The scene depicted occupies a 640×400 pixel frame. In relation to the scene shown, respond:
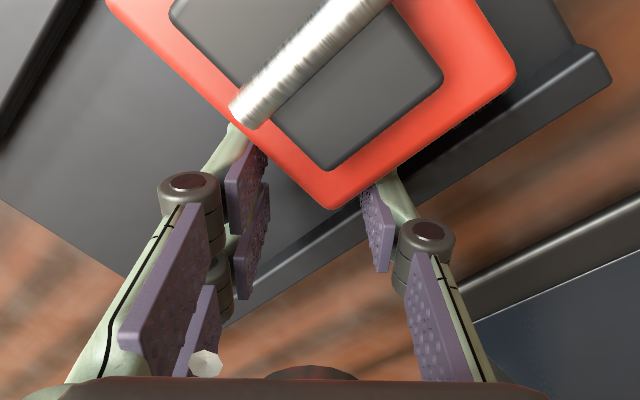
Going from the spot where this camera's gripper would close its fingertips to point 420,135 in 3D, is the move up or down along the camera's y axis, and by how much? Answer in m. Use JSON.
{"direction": "up", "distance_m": 0.018}

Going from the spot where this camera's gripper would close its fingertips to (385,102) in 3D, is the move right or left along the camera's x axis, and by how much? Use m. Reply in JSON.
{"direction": "right", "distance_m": 0.018}

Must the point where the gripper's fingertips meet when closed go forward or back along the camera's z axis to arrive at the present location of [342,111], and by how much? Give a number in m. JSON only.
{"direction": "back", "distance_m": 0.041}

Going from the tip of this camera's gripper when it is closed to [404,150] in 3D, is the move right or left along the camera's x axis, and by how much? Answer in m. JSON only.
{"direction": "right", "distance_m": 0.027}

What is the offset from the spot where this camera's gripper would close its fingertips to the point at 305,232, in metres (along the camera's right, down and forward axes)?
(-0.005, 0.017, 0.051)

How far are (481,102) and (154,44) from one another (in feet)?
0.291

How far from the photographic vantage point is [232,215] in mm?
101

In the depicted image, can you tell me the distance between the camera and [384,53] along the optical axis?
3.29 inches

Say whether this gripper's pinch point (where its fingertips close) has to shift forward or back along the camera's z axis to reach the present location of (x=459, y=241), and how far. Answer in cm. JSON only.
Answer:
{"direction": "forward", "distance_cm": 5.6}

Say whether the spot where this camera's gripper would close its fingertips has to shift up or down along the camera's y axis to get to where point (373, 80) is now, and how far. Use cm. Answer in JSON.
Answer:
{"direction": "up", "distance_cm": 2.7}

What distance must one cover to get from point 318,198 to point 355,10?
0.197 ft

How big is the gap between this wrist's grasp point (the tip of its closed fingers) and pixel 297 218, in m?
0.049

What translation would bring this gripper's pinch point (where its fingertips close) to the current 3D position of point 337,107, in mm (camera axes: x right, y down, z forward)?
(7, -22, -41)

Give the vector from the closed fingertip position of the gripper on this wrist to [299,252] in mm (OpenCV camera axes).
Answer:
(-7, 26, 42)

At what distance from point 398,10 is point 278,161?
53 millimetres

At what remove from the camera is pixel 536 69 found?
0.134 metres

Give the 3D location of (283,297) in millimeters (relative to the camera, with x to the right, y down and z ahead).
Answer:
(-22, 59, 222)

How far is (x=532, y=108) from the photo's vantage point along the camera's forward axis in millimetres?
129

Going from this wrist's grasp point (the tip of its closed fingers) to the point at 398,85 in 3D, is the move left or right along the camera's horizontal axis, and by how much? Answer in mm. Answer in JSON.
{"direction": "right", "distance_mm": 21}

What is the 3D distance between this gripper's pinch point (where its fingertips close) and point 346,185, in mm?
20
